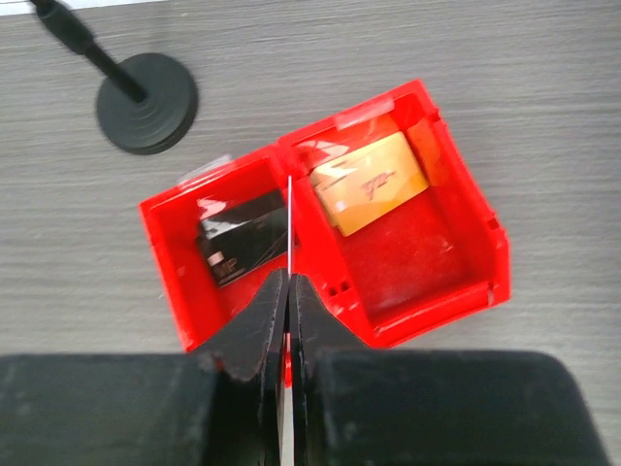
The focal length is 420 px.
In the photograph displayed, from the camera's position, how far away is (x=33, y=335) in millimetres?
404

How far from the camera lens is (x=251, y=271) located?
15.05 inches

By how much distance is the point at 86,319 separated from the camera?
1.314 feet

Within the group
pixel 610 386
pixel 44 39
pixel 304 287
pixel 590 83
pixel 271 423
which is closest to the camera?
pixel 271 423

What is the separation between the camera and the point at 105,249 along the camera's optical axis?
412 millimetres

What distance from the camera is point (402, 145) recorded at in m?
0.378

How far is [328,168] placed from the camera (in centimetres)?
38.3

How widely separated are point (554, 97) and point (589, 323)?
7.98 inches

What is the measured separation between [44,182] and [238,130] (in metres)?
0.218

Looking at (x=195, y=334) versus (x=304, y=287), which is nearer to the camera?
(x=304, y=287)

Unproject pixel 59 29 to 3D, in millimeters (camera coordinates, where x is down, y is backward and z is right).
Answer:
(-152, -304, -187)

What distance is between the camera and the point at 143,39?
45.4 cm

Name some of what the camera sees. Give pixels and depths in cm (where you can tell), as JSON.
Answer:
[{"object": "held card", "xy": [290, 223]}, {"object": "orange card", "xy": [369, 181], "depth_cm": 37.9}, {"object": "black card", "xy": [243, 239], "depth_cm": 38.5}, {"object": "red bins", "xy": [425, 324], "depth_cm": 32.1}]

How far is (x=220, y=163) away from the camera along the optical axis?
1.360ft

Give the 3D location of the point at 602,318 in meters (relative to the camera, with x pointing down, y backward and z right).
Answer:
(0.071, -0.351, 0.240)

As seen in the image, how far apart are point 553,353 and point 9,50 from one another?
0.647 meters

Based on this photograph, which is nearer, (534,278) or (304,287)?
(304,287)

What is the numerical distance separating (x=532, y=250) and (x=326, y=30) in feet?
0.950
